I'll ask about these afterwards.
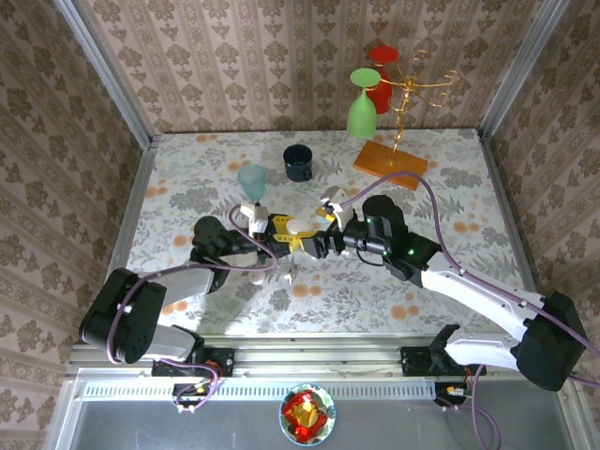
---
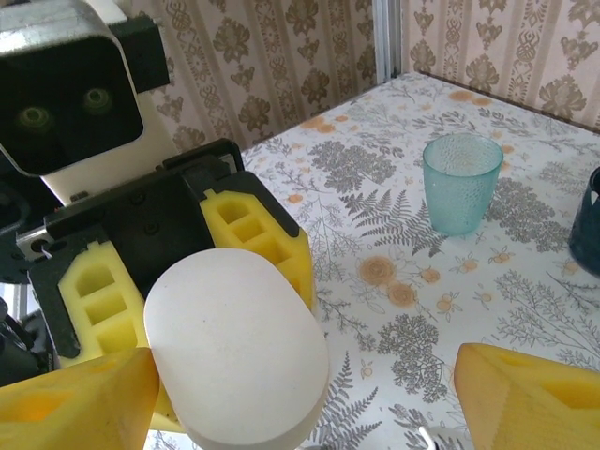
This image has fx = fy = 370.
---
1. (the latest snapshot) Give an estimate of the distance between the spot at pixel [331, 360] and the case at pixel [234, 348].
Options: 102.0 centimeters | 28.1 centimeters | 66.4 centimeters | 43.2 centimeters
28.1 centimeters
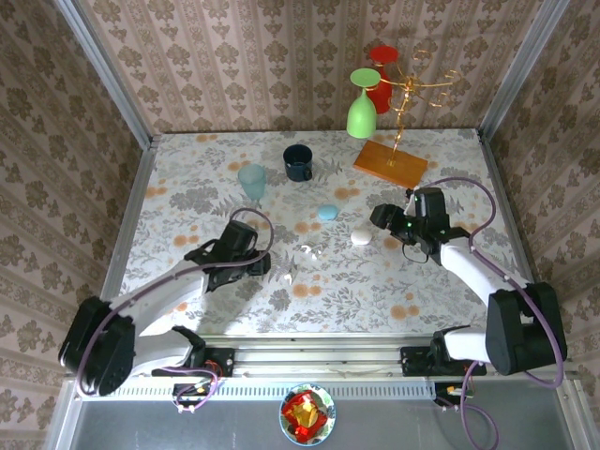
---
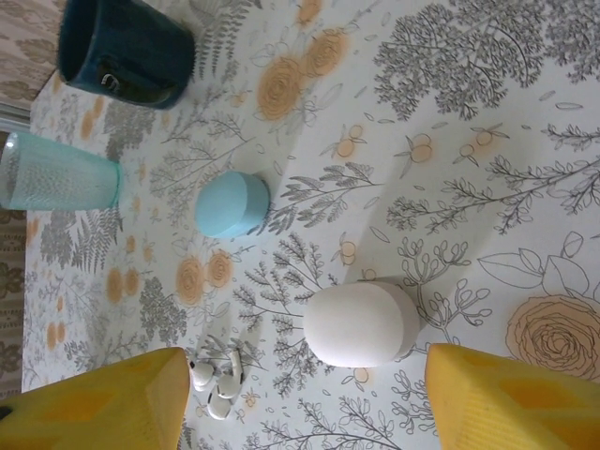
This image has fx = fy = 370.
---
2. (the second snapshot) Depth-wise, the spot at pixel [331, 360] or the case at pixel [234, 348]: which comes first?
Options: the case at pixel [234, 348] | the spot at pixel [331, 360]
the case at pixel [234, 348]
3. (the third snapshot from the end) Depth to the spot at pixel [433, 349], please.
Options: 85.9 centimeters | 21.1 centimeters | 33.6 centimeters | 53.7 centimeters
33.6 centimeters
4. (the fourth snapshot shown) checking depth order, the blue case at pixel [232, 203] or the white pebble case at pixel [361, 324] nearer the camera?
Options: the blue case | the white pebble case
the white pebble case
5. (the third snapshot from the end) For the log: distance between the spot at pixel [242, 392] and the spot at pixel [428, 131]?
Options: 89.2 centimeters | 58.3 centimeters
58.3 centimeters
